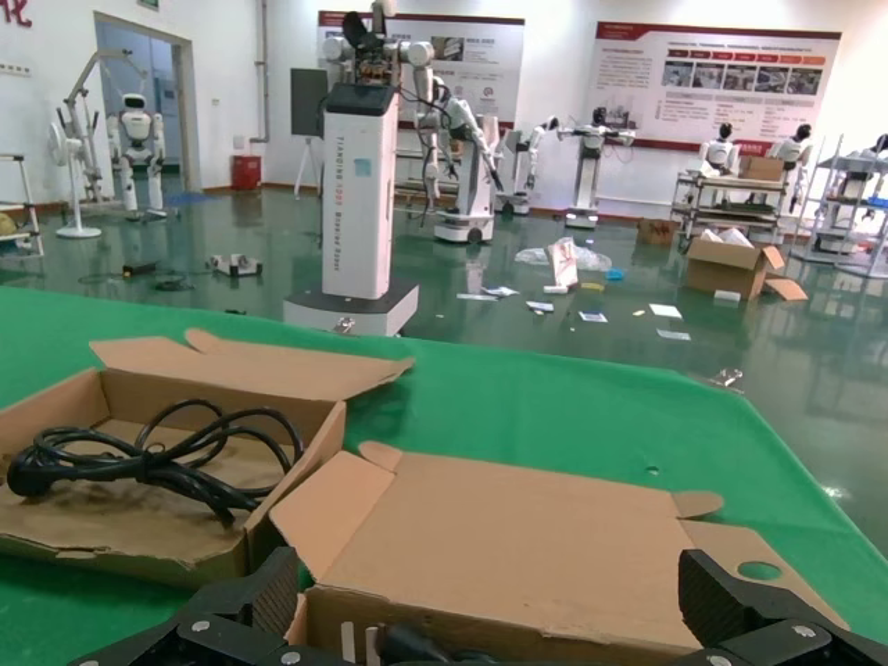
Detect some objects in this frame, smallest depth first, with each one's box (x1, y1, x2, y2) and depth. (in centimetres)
- brown cardboard box: [271, 443, 837, 666]; 33.7 cm
- brown cardboard box: [0, 330, 412, 587]; 38.8 cm
- black power cable: [7, 398, 304, 524]; 39.5 cm
- white humanoid robot: [284, 1, 438, 336]; 265.8 cm
- metal cart: [0, 154, 44, 259]; 412.8 cm
- brown cardboard box: [685, 239, 806, 300]; 428.0 cm
- white standing fan: [49, 122, 101, 239]; 470.5 cm
- white plastic bag: [515, 237, 612, 272]; 481.9 cm
- white humanoid robot: [107, 94, 166, 219]; 515.8 cm
- white humanoid robot: [434, 83, 502, 243]; 531.0 cm
- brown cardboard box: [740, 155, 784, 182]; 557.5 cm
- metal cart: [670, 172, 788, 251]; 568.4 cm
- white humanoid robot: [699, 122, 740, 207]; 577.6 cm
- wall poster board: [590, 22, 841, 154]; 615.1 cm
- brown cardboard box: [637, 219, 678, 246]; 616.8 cm
- wall poster board: [316, 11, 524, 128]; 638.7 cm
- white humanoid robot: [495, 117, 559, 215]; 642.3 cm
- white humanoid robot: [558, 107, 635, 229]; 650.6 cm
- red box: [232, 155, 262, 190]; 655.2 cm

